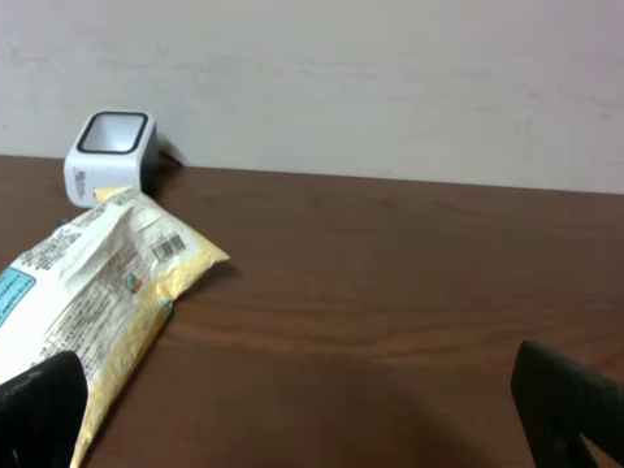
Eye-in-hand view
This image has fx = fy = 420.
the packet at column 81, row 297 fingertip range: 0.224 metres
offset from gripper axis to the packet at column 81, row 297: left 0.137 metres and down 0.081 metres
